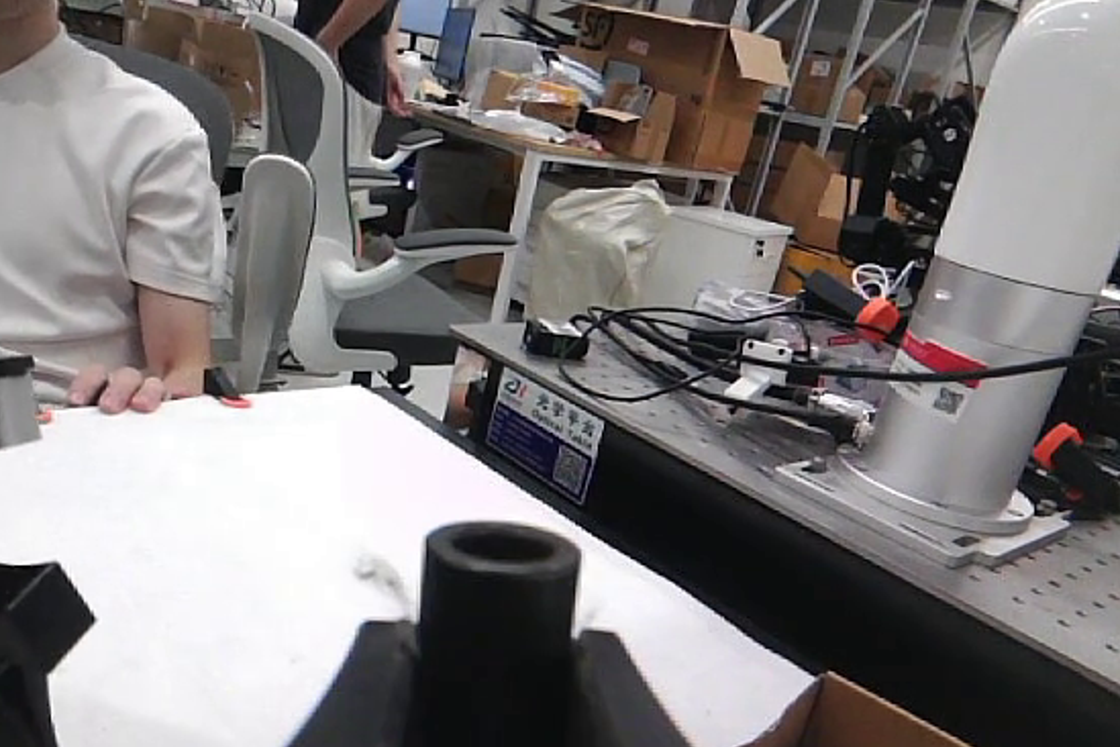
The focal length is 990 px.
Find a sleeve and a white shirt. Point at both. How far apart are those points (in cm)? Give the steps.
Sleeve: pixel (174, 211), depth ≈ 89.4 cm
White shirt: pixel (66, 160), depth ≈ 85.8 cm
Offset across the image ≈ 8.8 cm
Depth offset = 89.4 − 85.8 = 3.6 cm
Distance = √(offset across the image² + depth offset²) = √(8.8² + 3.6²) = 9.5 cm
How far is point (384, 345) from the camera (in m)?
1.970
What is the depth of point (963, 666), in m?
0.526
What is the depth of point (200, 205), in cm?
91.0
